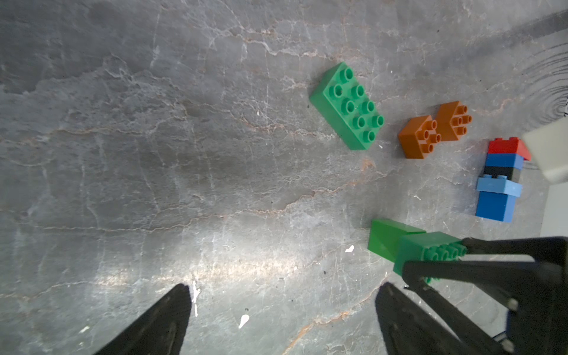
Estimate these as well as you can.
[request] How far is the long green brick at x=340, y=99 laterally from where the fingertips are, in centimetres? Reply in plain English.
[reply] In the left-right direction, the long green brick at x=340, y=99 is displaced from the claw by 4.6 centimetres to the right.
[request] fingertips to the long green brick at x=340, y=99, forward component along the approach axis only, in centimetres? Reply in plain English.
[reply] Measured along the approach axis, the fingertips are short of the long green brick at x=340, y=99 by 10.3 centimetres.
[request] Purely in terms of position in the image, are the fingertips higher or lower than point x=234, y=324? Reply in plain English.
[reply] The fingertips are higher in the image.
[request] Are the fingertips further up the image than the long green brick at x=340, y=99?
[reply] No.
